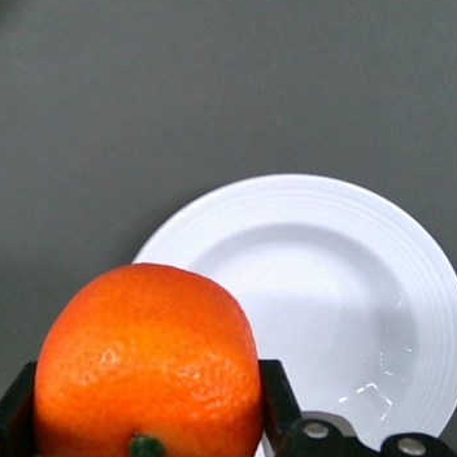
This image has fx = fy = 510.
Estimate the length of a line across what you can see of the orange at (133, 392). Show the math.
Real size ≈ 5.9 cm
Opposite edges: (35, 392), (261, 392)
Size in pixels = 261 − 35 = 226 px
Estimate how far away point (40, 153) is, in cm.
34.0
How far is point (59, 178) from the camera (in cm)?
34.2
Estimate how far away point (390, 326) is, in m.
0.33
